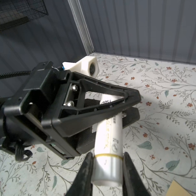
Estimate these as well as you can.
The span of the glue stick at pixel (108, 135) from edge to edge is 0.022 m.
The z-distance from the camera to the glue stick at pixel (108, 135) is 0.090 m.
